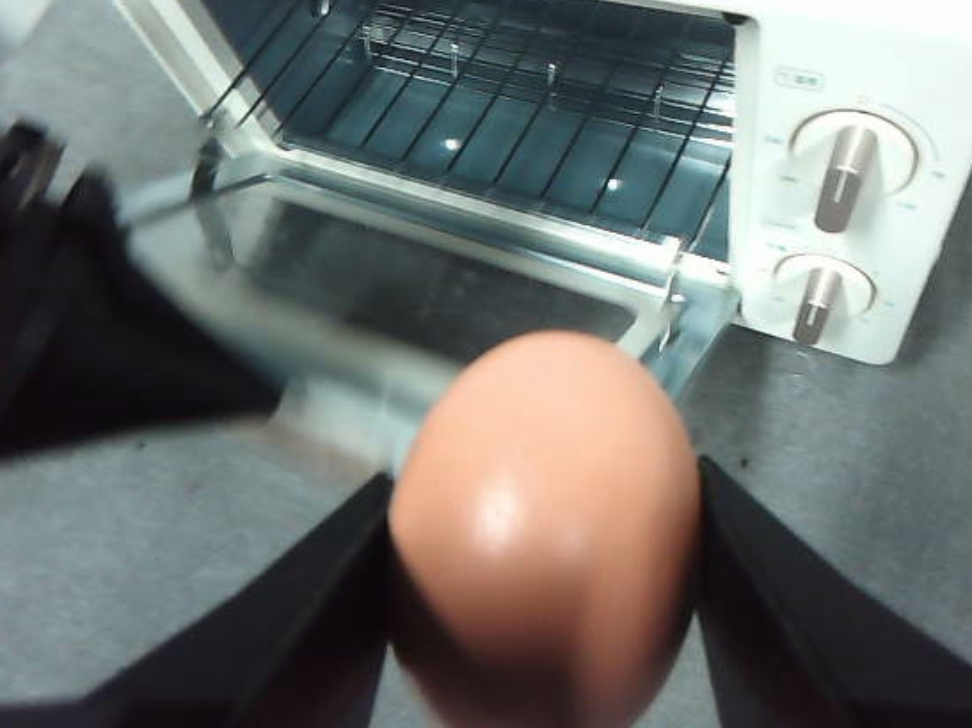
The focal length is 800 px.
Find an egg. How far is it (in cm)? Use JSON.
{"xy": [546, 498], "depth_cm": 9.1}
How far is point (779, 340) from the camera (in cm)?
38.5
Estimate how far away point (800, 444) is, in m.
0.357
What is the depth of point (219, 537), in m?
0.382
